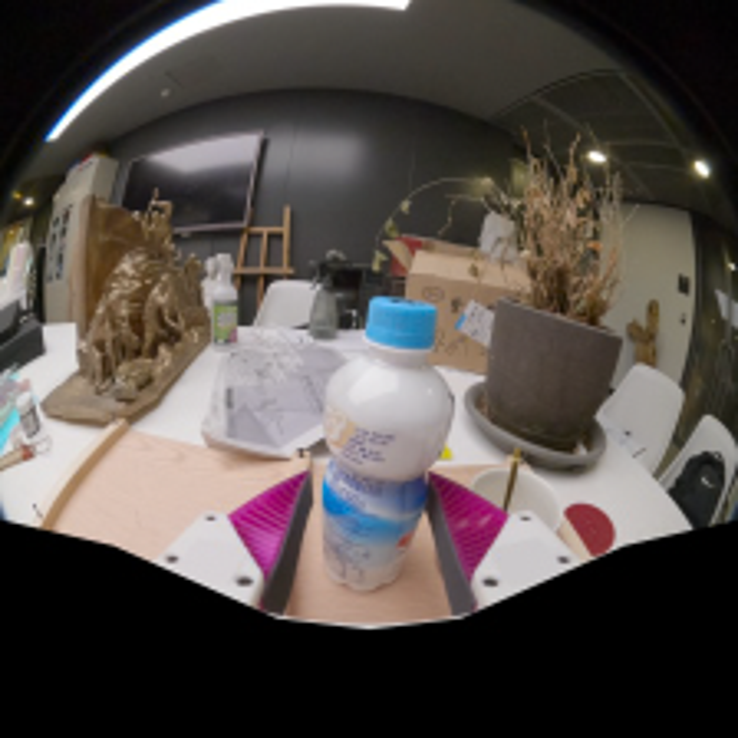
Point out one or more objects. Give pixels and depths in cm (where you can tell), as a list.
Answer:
- wooden easel (268, 252): 211.9 cm
- long ceiling light (232, 11)
- cluttered table (172, 423): 33.5 cm
- white table (70, 453)
- dark screen (192, 179): 167.2 cm
- dark wall (364, 149): 191.0 cm

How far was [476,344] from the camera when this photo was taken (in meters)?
0.652

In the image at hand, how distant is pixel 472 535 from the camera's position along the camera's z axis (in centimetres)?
8.9

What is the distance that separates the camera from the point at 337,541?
5.34 inches

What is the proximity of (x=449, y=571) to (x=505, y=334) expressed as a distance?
1.132 ft

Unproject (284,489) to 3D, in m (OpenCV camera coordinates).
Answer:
(-0.041, 0.058, 0.124)

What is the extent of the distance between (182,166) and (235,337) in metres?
2.339

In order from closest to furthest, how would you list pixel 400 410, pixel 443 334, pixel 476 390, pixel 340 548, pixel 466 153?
1. pixel 400 410
2. pixel 340 548
3. pixel 476 390
4. pixel 443 334
5. pixel 466 153

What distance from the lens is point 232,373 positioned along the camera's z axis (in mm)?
490

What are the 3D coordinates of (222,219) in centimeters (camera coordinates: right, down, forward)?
(-120.8, -120.7, 188.3)

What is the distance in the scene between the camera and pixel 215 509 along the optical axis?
8.76 inches

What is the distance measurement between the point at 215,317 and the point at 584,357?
2.332 ft

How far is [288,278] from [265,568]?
7.788ft

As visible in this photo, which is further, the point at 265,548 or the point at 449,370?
the point at 449,370

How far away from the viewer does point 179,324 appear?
50.8cm

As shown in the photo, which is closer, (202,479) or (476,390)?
(202,479)

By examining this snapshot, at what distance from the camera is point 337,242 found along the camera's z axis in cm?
218.5

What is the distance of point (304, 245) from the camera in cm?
214.9
